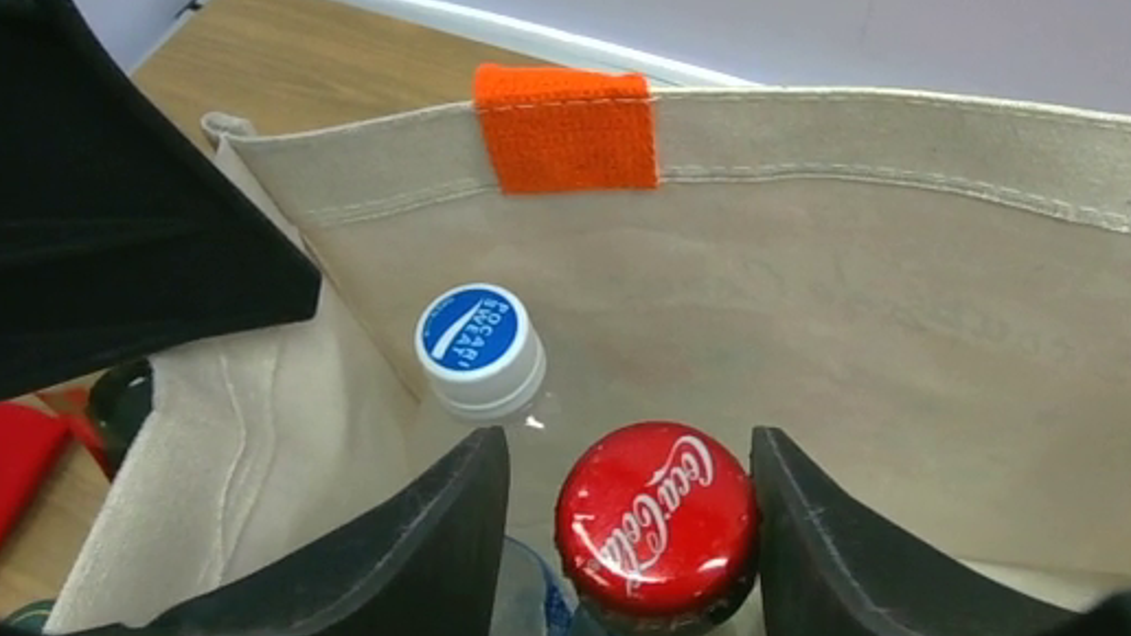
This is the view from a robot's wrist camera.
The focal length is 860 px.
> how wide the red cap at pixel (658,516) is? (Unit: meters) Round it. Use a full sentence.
From the image, the width of the red cap at pixel (658,516) is estimated at 0.03m.
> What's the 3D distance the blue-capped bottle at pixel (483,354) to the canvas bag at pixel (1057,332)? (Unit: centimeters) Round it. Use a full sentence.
From the blue-capped bottle at pixel (483,354) to the canvas bag at pixel (1057,332) it is 15cm.
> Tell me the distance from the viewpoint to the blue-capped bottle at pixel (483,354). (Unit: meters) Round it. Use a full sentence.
The distance from the camera to the blue-capped bottle at pixel (483,354) is 0.21m.
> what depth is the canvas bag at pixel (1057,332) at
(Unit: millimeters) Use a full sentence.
The estimated depth of the canvas bag at pixel (1057,332) from the camera is 232mm.
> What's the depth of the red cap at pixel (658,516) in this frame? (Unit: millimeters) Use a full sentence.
The range from the camera to the red cap at pixel (658,516) is 115mm.
